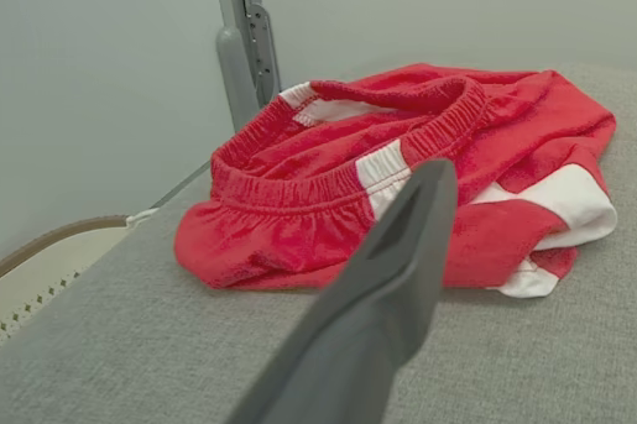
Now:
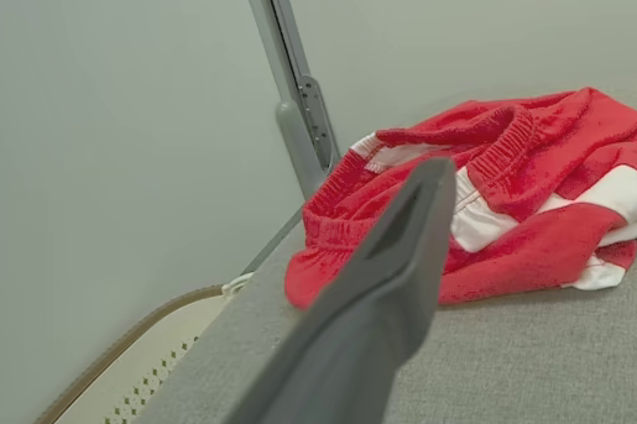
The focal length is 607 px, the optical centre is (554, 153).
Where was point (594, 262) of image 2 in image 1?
[525, 267]
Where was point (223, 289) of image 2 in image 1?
[126, 221]
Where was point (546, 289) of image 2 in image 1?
[466, 290]
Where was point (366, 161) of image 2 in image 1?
[296, 111]
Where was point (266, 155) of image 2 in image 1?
[199, 83]
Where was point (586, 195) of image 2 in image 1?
[530, 192]
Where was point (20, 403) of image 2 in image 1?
out of view
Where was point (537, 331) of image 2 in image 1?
[450, 336]
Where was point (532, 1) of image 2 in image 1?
out of view
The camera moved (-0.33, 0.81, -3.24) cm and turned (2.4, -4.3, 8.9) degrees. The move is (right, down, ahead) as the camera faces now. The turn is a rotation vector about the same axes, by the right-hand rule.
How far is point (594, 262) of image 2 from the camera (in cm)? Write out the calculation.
Same point in image 1: (525, 267)
Lens distortion: small
With the camera's turn undone = (525, 267) rotated by (-2.4, 4.3, -8.9) degrees = (590, 293)
Parallax in y = 293 - 262 = 31 px
Pixels from centre = 293 - 153 = 140 px
Depth = (focal length × move down - pixels from centre × move ahead) / parallax = (607 × 0.81 - 140 × (-3.24)) / 31 = (491.67 - (-453.6)) / 31 = 945.27 / 31 = 30.5 cm
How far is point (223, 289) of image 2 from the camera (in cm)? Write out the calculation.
Same point in image 1: (126, 221)
Lens distortion: too large to triangulate
Depth ≈ 67.8 cm
